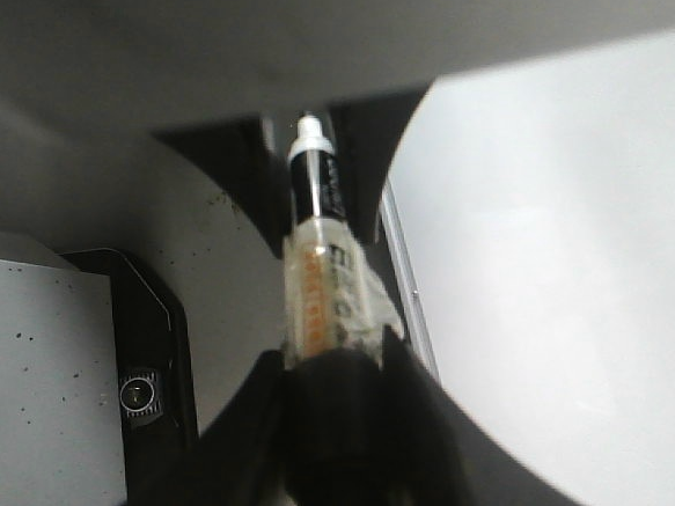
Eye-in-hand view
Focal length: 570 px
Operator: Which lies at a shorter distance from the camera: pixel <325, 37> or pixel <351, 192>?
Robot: Pixel <325, 37>.
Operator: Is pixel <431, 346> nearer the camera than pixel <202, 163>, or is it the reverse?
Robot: Pixel <202, 163>.
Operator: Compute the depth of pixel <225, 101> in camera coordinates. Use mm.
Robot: 94 mm.
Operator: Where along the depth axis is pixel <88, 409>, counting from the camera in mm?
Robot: 753 mm.
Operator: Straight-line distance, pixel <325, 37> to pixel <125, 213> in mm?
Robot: 1129 mm.
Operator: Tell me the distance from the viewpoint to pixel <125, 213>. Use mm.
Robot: 1127 mm.
